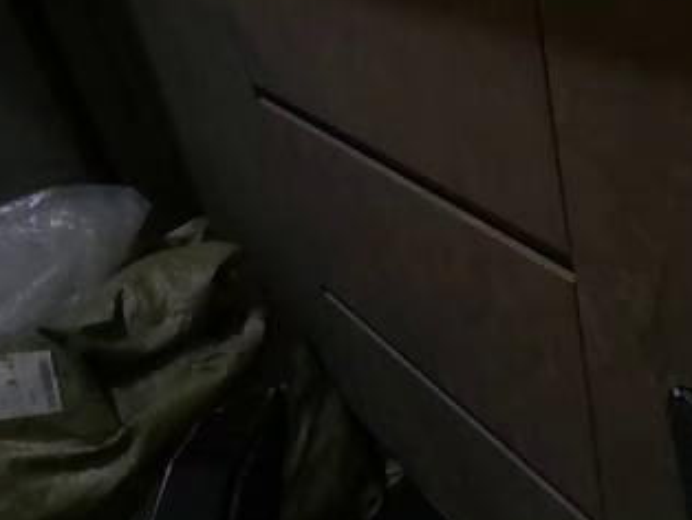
How far is the spot at pixel (411, 395) from me, looking through this camera (centimeters)? Number only.
Answer:
89.9
How far is the spot at pixel (76, 93) from me, looking through this camera (centimeters)? Number only.
Answer:
119.6
How far is the spot at pixel (675, 340) from me, looking through this camera (centimeters)? Number only.
Answer:
44.2
How far is the spot at pixel (600, 309) from me, looking through this camera (centimeters)? Number only.
Answer:
49.3
